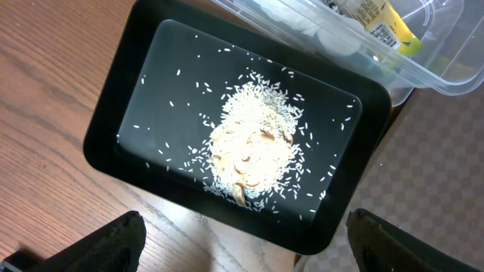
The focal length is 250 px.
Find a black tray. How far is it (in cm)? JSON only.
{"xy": [174, 34], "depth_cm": 27.5}
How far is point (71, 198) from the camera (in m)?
0.294
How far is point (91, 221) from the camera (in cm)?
29.5
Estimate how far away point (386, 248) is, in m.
0.072
